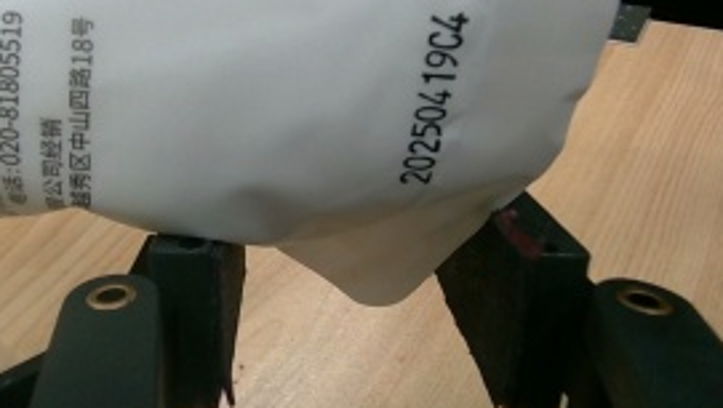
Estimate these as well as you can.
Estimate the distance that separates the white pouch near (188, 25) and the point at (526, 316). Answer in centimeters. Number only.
5.5
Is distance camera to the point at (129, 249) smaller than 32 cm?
Yes.
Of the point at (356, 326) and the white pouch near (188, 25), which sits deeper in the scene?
point at (356, 326)
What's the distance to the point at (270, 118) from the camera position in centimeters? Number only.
5.9
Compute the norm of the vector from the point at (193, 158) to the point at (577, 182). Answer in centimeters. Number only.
20.7
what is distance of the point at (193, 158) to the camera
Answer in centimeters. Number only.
6.0
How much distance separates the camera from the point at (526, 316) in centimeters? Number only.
7.8
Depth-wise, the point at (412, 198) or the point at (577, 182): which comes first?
point at (412, 198)
